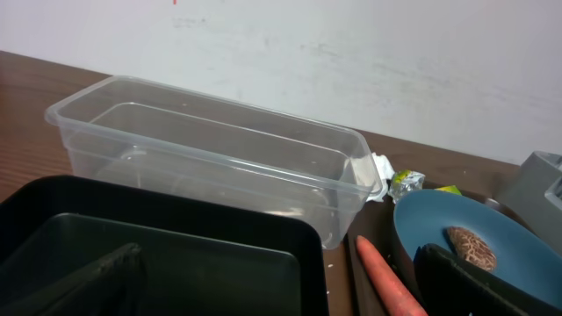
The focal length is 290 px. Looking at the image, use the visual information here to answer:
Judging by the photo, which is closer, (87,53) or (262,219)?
(262,219)

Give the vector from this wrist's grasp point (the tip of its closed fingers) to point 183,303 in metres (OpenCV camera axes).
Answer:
(-0.081, 0.086, 0.138)

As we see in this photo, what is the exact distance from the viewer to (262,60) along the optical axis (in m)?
0.564

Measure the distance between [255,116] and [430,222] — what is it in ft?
0.885

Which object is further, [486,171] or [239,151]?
[486,171]

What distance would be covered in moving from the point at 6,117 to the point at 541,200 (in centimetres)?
79.3

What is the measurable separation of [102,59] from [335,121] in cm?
49.9

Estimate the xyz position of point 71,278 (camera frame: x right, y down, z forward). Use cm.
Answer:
(-5.1, 2.9, 6.7)

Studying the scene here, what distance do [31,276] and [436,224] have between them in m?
0.433

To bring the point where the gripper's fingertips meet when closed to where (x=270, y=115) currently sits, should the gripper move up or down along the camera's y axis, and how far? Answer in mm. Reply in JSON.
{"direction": "up", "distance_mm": 89}

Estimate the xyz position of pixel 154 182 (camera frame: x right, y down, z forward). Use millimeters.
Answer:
(-125, 23, 276)

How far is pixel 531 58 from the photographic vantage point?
55.1 cm

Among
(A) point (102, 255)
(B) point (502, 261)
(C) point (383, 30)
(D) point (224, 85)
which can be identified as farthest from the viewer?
(D) point (224, 85)

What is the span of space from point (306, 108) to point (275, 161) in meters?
0.259

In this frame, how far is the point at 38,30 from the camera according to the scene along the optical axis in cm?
54.2

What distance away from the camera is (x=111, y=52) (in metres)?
0.561

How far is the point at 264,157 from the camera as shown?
38.9 centimetres

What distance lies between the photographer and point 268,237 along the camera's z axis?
29.4 centimetres

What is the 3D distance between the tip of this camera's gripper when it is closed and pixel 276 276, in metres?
0.196

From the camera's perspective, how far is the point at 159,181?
274 mm

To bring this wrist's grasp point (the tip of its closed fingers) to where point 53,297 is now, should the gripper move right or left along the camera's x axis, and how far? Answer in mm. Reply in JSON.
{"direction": "left", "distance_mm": 48}

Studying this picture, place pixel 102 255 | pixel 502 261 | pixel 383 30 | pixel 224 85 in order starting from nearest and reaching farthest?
pixel 102 255 → pixel 502 261 → pixel 383 30 → pixel 224 85

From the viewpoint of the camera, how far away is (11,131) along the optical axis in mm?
367

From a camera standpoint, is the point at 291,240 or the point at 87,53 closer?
the point at 291,240

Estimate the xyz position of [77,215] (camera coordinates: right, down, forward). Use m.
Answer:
(-0.203, 0.056, 0.279)

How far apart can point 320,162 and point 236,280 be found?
0.621 feet

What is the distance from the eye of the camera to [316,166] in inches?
15.34
